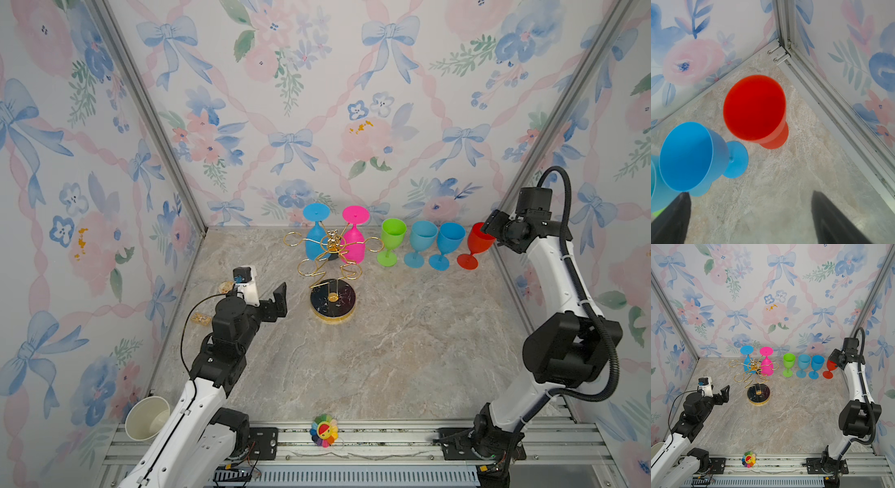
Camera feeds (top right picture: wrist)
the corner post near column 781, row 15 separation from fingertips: 368 mm
